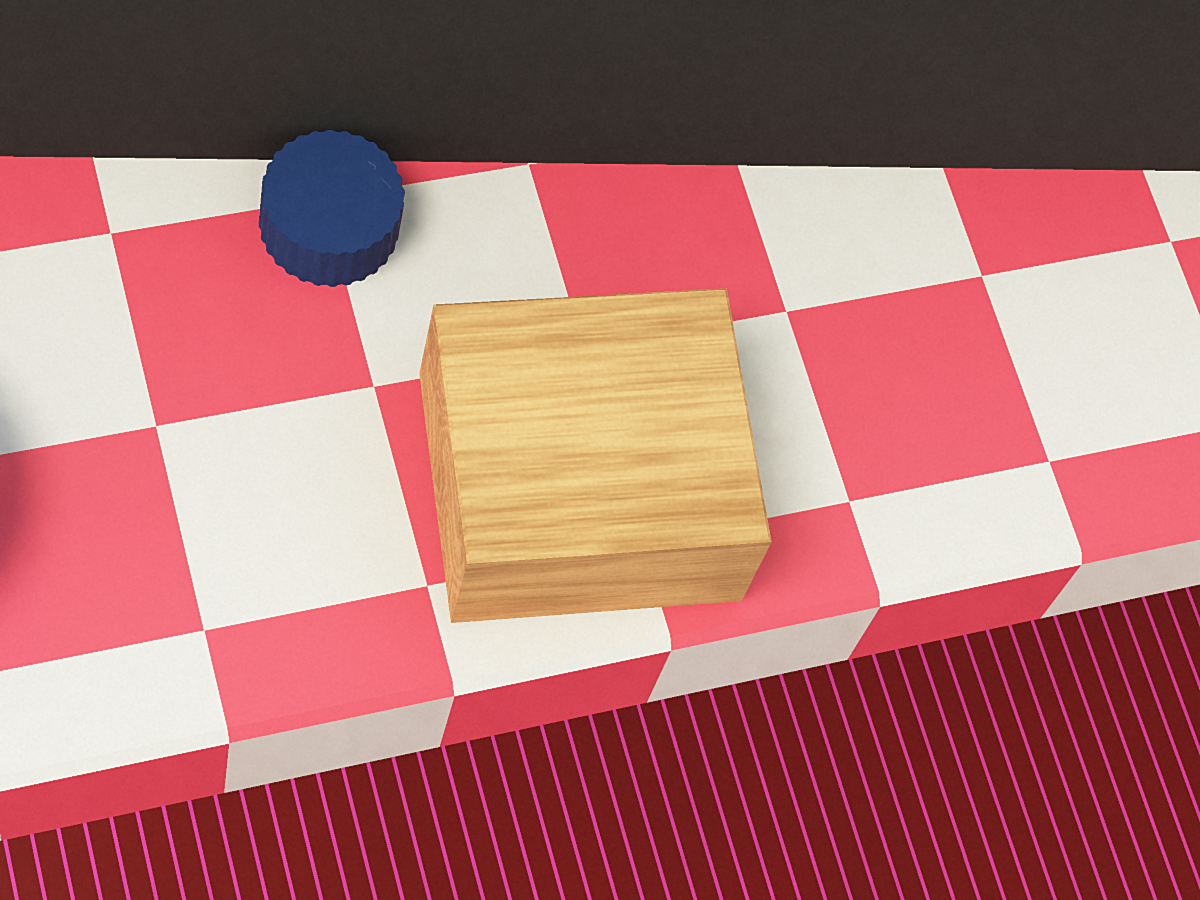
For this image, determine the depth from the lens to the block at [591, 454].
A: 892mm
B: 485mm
B
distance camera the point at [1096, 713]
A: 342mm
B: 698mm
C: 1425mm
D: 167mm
C
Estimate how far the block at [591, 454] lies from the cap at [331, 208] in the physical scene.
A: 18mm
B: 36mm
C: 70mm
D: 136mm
C
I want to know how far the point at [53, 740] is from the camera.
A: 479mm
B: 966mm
A
